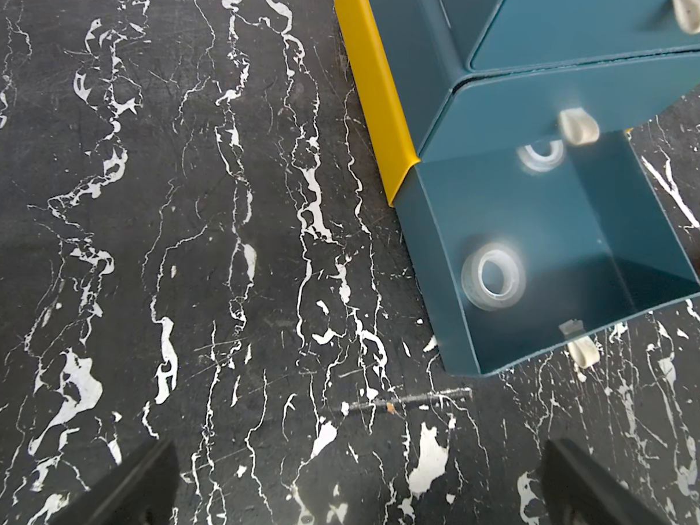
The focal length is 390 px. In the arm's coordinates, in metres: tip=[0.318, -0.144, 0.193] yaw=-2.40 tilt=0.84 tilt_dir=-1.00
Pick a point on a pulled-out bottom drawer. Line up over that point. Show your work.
Pulled-out bottom drawer: at (617, 238)
Going straight down, the gripper lands at: (313, 419)
Offset right in the picture ~ 0.255 m
Offset up in the picture ~ 0.131 m
Picture right, in the arm's axes = (cos(yaw), sin(yaw)) = (cos(-2.40), sin(-2.40)) = (-0.737, -0.675)
Picture up, in the arm's axes = (-sin(yaw), cos(yaw)) = (0.675, -0.737)
Move = offset right * picture right + offset up * picture up = 0.255 * (-0.737, -0.675) + 0.131 * (0.675, -0.737) = (-0.100, -0.269) m
New position = tip + move = (0.318, -0.144) + (-0.100, -0.269) = (0.218, -0.413) m
Distance to move = sqrt((-0.100)**2 + (-0.269)**2) = 0.287 m
Lined up before the move (within 0.02 m)? 0.287 >= 0.02, so no
